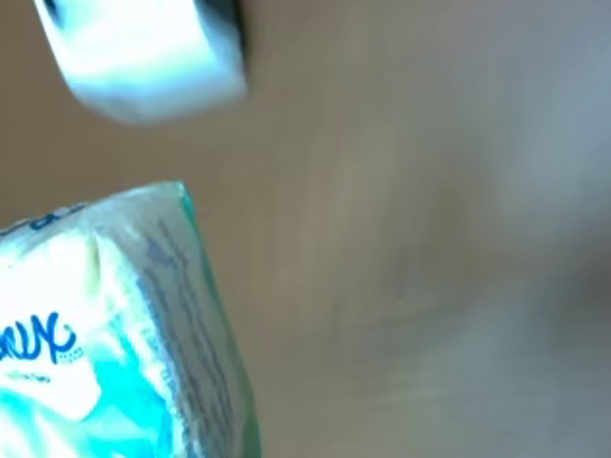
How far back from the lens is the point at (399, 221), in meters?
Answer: about 0.299 meters
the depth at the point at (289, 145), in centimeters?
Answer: about 32.0 centimeters
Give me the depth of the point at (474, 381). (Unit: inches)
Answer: about 11.4 inches
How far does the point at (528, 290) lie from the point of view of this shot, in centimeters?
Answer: about 27.8 centimeters
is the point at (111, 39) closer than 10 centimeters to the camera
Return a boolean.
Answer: false
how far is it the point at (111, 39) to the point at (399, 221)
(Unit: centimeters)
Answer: about 16.0 centimeters
